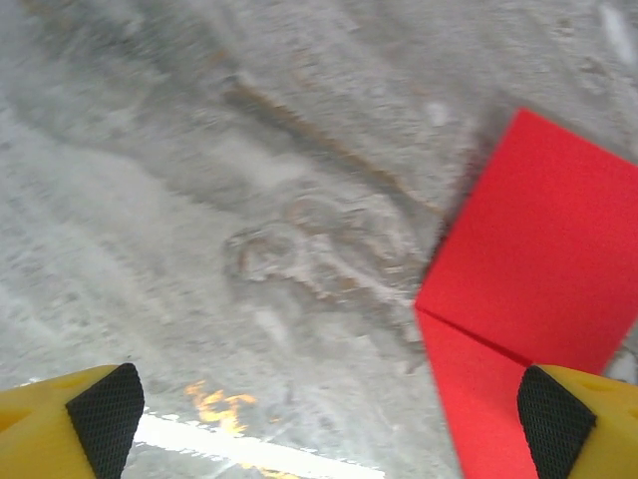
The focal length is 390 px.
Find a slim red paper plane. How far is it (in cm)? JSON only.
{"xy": [530, 283], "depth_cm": 17.5}
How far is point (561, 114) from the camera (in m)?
0.192
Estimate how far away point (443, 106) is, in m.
0.174
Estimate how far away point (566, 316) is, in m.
0.176
